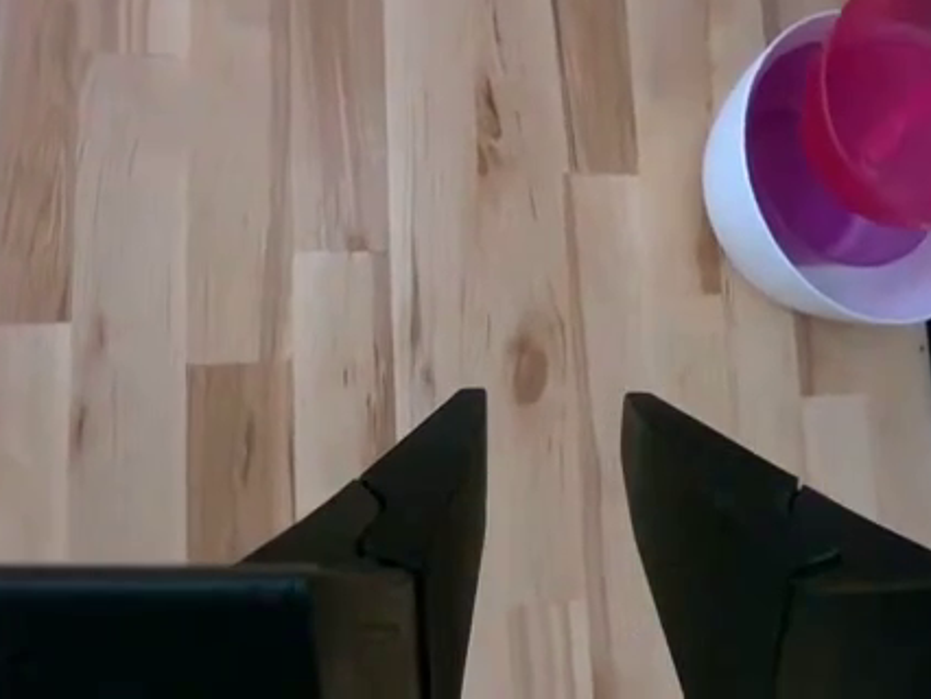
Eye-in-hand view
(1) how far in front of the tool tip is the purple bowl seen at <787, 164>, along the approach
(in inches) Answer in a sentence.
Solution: Counting only the direction the gripper points, the purple bowl seen at <787, 164> is ahead of the jaw tips by 11.6 inches.
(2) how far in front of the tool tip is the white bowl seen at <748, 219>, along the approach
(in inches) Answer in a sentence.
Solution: Counting only the direction the gripper points, the white bowl seen at <748, 219> is ahead of the jaw tips by 9.1 inches.
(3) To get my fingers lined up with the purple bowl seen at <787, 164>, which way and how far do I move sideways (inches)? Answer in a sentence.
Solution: To line the gripper up with the purple bowl seen at <787, 164>, it needs to move 5.8 inches right.
